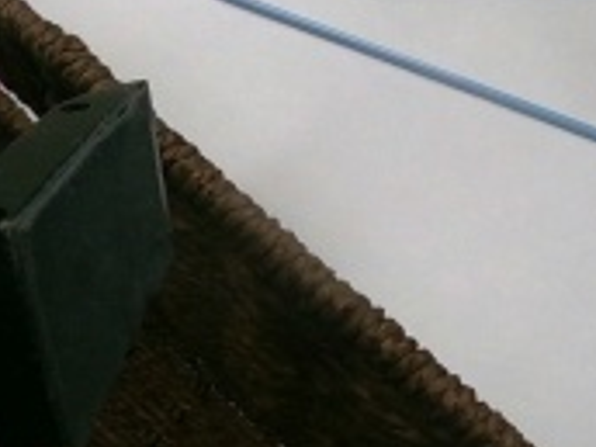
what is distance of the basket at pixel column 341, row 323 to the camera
Around 4.8 in
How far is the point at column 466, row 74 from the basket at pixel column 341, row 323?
Around 8.1 in
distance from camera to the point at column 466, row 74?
Around 12.0 in
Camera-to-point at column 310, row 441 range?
Around 7.3 in
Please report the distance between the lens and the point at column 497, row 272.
Around 10.2 in
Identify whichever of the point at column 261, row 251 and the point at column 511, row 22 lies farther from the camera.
The point at column 511, row 22
